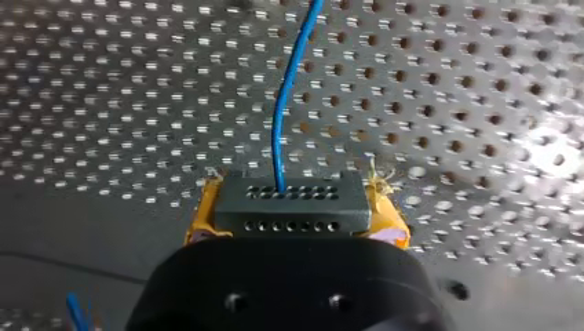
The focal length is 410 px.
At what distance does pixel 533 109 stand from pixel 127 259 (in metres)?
0.310

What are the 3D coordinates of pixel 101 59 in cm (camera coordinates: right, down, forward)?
(-14.4, -8.7, 31.1)

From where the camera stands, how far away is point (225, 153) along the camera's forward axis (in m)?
0.301

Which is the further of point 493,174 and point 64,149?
point 64,149

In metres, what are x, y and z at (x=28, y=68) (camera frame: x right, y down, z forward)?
(-0.207, -0.085, 0.324)

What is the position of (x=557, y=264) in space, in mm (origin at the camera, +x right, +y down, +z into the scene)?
(167, 55, 263)

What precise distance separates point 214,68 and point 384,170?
0.453 feet

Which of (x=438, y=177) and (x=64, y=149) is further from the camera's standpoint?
(x=64, y=149)

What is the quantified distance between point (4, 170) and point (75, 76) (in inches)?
4.22

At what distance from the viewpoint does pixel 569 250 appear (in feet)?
0.855

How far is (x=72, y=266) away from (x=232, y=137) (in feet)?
0.597

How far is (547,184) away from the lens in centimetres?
25.6

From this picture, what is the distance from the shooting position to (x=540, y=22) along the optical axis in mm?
241

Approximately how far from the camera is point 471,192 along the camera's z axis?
266mm

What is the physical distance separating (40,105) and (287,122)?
203mm

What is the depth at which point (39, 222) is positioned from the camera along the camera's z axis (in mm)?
348

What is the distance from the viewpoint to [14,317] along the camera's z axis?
1.224ft

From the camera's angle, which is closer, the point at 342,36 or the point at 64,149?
the point at 342,36

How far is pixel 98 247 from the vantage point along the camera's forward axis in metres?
0.339

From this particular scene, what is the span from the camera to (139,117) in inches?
12.24

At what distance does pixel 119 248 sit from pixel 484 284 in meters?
0.273
